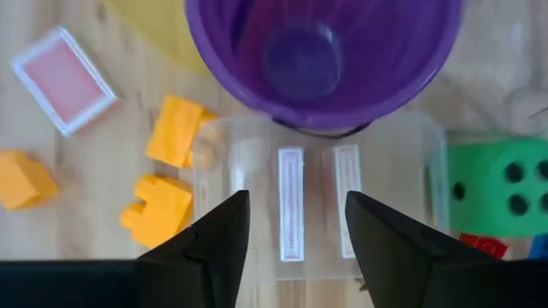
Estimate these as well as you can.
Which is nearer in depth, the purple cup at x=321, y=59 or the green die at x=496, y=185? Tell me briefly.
The green die is in front.

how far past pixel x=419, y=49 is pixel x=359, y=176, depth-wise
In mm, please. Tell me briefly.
Pixel x=359, y=176 is farther by 44 mm.

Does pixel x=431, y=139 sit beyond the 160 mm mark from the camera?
Yep

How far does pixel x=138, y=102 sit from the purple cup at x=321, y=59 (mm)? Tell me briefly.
Estimated: 200 mm.

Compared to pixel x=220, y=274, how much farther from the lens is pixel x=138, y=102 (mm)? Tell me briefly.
Estimated 230 mm.

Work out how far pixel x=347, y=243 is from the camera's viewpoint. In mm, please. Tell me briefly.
The camera is 225 mm from pixel x=347, y=243.

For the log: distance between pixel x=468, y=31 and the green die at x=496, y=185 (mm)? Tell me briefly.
The distance is about 184 mm.

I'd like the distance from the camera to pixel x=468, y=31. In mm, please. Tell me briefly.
Depth: 302 mm.

